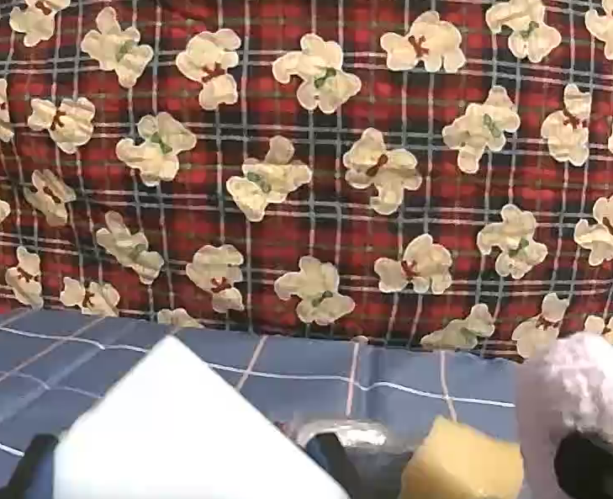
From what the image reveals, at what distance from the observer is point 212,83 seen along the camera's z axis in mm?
440

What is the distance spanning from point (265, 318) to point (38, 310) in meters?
0.26

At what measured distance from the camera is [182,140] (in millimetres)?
458

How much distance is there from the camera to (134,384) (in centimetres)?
10.2

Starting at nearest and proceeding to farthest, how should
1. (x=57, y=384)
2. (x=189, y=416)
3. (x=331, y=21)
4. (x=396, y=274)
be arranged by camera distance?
(x=189, y=416) → (x=57, y=384) → (x=331, y=21) → (x=396, y=274)

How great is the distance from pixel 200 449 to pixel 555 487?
109 mm

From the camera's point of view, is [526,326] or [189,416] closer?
[189,416]

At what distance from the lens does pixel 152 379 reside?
0.10 m

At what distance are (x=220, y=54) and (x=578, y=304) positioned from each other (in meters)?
0.42

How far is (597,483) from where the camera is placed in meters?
0.11

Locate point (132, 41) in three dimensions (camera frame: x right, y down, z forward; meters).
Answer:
(-0.153, -0.201, 0.438)

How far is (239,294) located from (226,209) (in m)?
0.09

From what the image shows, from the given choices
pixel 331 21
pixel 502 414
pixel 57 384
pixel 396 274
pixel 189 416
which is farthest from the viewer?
pixel 396 274

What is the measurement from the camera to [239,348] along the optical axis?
465mm

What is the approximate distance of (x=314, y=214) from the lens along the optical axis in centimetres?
46.7

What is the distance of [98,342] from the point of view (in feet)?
1.46

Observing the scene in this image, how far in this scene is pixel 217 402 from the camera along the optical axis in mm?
100

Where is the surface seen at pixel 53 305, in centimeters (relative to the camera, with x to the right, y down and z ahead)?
(-28.7, 6.1, 53.2)

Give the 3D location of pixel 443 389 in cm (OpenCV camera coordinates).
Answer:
(12.2, 11.5, 42.3)

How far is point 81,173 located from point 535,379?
449mm

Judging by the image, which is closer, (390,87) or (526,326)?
(390,87)

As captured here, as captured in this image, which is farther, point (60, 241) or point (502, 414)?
point (60, 241)

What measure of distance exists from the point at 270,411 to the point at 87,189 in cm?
28.6
